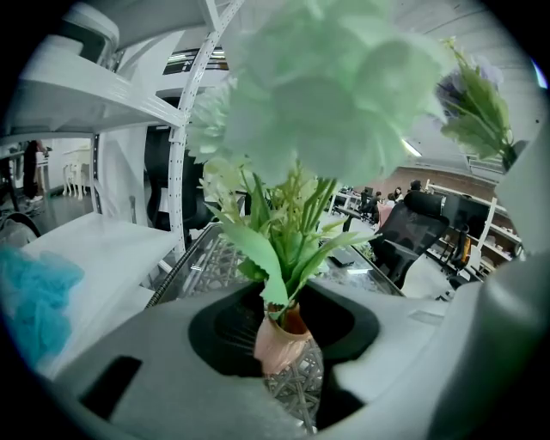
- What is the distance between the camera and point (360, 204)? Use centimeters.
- 374.4 centimeters
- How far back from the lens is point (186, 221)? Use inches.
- 29.6 inches
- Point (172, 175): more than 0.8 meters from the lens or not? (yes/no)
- no
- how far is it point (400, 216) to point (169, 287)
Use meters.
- 1.332 meters
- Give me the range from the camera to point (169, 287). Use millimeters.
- 200 millimeters
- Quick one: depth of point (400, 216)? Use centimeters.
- 80.4 centimeters
